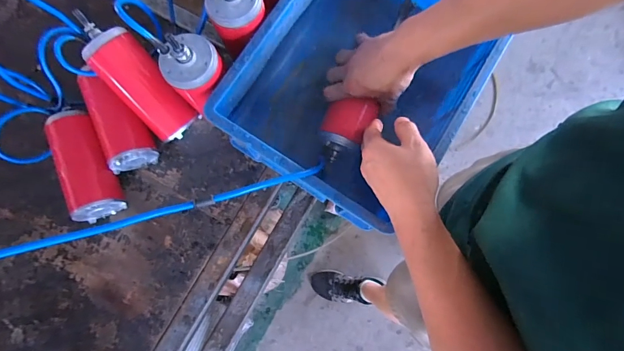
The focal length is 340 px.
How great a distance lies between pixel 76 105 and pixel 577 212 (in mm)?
709

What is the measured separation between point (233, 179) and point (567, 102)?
4.895ft

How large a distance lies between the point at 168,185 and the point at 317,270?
2.739 ft

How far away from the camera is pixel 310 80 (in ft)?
1.83

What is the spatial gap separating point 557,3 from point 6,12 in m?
0.90

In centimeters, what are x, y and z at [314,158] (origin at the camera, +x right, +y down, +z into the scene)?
(0.4, -2.6, 53.3)

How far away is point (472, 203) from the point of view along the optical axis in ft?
1.35

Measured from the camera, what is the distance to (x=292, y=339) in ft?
4.12

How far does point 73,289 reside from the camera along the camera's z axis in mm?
547

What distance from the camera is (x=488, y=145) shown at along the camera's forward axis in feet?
4.51

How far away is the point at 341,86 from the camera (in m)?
0.51

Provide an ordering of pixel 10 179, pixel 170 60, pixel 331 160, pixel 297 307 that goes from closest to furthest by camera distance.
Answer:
pixel 170 60
pixel 331 160
pixel 10 179
pixel 297 307

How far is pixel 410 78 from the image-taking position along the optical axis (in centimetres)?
45.0

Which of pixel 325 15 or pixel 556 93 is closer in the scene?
pixel 325 15

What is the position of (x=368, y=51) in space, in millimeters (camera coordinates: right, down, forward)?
(78, -170, 463)

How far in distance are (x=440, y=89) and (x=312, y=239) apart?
2.918 ft

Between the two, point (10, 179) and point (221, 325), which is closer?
point (221, 325)

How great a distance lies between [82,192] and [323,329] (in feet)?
3.30

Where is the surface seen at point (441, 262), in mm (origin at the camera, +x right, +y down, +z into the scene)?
(116, 79, 301)

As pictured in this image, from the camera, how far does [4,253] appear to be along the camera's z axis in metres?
0.32

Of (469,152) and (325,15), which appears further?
(469,152)

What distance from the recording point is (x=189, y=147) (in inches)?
22.97

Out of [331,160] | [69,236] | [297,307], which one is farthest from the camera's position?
[297,307]
